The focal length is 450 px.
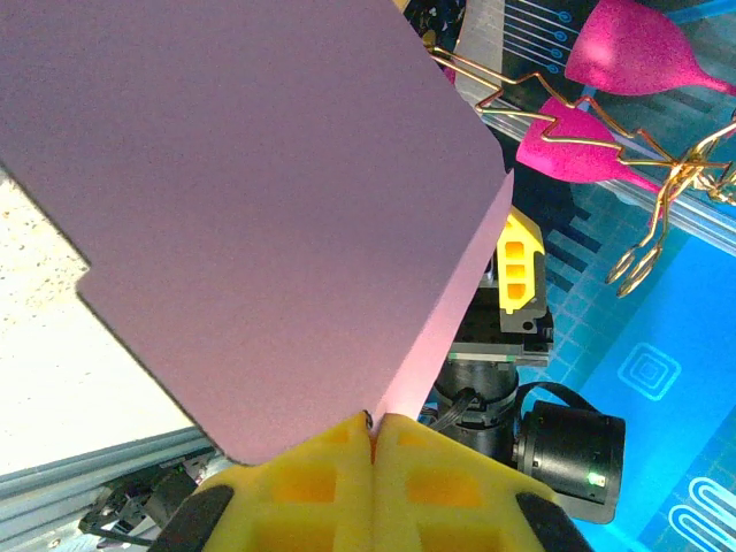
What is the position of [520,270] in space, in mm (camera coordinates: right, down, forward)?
(88, -3, 259)

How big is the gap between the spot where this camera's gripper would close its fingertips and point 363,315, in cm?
2.6

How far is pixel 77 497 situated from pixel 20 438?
0.154 metres

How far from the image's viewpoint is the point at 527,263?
0.255 metres

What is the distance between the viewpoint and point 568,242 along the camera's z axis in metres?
0.813

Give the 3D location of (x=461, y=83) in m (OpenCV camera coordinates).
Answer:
(0.134, -0.275, 0.638)

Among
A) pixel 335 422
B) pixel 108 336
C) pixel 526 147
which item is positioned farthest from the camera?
pixel 526 147

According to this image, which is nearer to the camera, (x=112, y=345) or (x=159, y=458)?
(x=112, y=345)

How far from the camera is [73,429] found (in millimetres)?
389

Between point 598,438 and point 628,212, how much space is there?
25.00 inches

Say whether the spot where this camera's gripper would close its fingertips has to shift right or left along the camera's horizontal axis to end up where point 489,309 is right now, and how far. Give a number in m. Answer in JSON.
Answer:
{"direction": "right", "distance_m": 0.080}

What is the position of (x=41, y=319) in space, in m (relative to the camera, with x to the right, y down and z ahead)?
(-0.219, 0.029, 0.297)

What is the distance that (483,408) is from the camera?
0.300 meters

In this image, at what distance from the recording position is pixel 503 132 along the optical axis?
0.871m

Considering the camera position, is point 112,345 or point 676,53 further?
point 676,53

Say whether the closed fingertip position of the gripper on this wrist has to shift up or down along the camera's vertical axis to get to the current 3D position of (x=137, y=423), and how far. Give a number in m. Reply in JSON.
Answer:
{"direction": "down", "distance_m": 0.122}

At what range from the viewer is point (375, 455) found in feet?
0.237

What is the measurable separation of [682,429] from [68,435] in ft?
2.782

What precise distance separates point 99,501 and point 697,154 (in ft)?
2.215

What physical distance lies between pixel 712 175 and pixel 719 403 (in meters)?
0.518

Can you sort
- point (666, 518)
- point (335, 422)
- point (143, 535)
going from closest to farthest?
point (335, 422)
point (143, 535)
point (666, 518)

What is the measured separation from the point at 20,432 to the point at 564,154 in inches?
22.62

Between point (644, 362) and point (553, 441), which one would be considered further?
point (644, 362)

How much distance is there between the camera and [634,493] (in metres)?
0.721

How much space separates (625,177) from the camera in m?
0.498

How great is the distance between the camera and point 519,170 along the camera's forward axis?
856 millimetres

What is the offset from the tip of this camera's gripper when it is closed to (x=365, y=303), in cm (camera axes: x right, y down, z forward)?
(-0.2, -2.8, 0.6)
